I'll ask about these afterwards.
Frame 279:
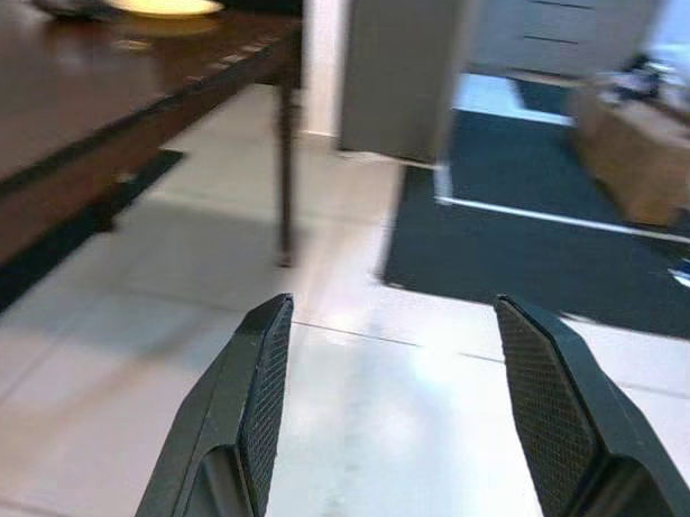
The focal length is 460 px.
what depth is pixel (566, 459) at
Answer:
3.0 inches
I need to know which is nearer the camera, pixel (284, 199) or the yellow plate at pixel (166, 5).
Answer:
the yellow plate at pixel (166, 5)
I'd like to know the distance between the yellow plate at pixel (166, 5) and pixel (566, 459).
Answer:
43.8 inches
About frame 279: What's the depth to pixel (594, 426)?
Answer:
2.7 inches
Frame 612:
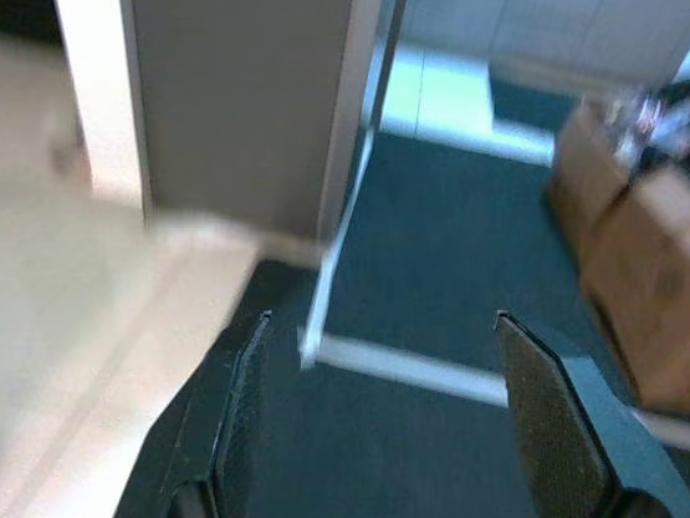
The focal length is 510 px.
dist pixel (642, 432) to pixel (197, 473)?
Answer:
2.4 inches
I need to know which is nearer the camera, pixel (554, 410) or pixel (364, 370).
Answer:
pixel (554, 410)
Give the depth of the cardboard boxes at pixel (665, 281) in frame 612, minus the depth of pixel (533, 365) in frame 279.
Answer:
39.0 inches
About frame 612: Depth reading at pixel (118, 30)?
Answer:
39.7 inches
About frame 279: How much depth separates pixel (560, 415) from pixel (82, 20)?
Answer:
30.3 inches
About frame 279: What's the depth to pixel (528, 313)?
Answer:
3.8 inches
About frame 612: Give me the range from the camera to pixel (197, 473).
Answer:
2.5 inches
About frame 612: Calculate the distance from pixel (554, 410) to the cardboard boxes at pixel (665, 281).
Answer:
46.7 inches
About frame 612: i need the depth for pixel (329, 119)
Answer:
42.4 inches
